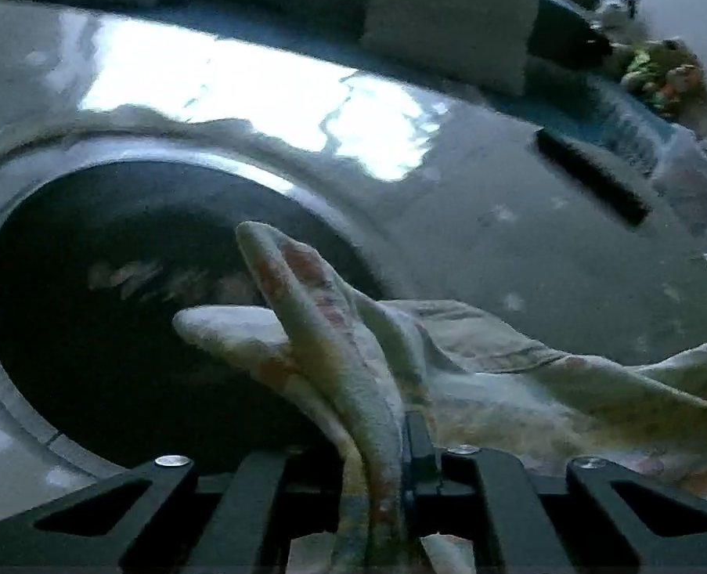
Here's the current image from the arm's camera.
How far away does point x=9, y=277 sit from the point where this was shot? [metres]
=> 0.25
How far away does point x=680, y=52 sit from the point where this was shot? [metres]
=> 1.75
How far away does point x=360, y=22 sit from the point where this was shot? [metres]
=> 1.75
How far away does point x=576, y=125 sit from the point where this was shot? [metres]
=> 1.89
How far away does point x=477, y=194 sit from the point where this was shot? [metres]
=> 0.49
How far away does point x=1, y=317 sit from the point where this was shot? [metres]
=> 0.24
